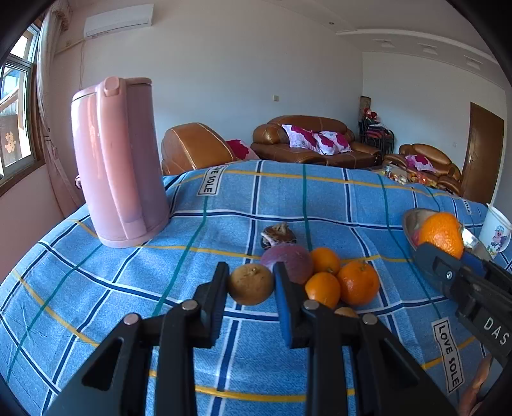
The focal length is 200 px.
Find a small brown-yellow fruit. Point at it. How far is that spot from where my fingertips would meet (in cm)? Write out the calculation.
Where the fingertips would meet: pixel (250, 269), depth ≈ 13.1 cm
Small brown-yellow fruit: pixel (251, 282), depth ≈ 10.2 cm
Ahead = object depth - fingertip depth = 10.2 - 13.1 = -2.9 cm
Right of the fingertips ≈ 0.1 cm
Down from the fingertips ≈ -0.1 cm
Straight-line distance = sqrt(ahead^2 + right^2 + down^2) = sqrt((-2.9)^2 + 0.1^2 + (-0.1)^2) = 2.9 cm
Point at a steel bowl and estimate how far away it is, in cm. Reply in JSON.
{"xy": [413, 218], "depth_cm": 25.5}
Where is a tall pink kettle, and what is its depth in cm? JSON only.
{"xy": [116, 150], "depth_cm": 13.9}
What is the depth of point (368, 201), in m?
0.296
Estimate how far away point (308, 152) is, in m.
2.051
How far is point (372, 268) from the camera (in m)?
0.166
